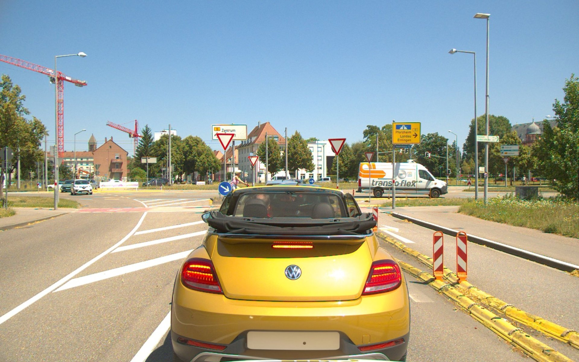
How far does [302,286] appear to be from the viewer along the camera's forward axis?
3155 mm

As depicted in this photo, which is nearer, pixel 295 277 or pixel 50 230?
pixel 295 277

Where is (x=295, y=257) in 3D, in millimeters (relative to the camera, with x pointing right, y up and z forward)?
(7, -522, 3365)

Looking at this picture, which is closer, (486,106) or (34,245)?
(34,245)

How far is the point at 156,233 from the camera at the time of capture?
46.8 feet

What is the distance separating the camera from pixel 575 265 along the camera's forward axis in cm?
846

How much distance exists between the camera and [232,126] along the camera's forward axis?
1001 inches

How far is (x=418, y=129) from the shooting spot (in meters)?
25.7

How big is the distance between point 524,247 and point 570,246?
0.98 m

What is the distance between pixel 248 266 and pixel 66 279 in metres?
5.52

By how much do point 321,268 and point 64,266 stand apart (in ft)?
23.5

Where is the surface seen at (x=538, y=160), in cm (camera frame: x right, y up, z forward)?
(1200, 82, 2393)

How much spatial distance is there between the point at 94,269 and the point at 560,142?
23422mm

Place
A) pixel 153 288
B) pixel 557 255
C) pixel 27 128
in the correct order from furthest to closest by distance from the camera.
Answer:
pixel 27 128
pixel 557 255
pixel 153 288

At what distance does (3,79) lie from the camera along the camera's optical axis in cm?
3562

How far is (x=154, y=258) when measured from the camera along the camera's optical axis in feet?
31.0

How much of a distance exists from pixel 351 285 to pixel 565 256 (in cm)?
773

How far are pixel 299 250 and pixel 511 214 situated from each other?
574 inches

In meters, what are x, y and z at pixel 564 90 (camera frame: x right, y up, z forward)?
(13.44, 4.11, 24.17)

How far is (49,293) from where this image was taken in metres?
6.73

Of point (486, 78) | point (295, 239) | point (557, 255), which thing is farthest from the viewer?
point (486, 78)

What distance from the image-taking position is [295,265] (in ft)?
10.8

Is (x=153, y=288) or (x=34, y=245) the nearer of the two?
(x=153, y=288)
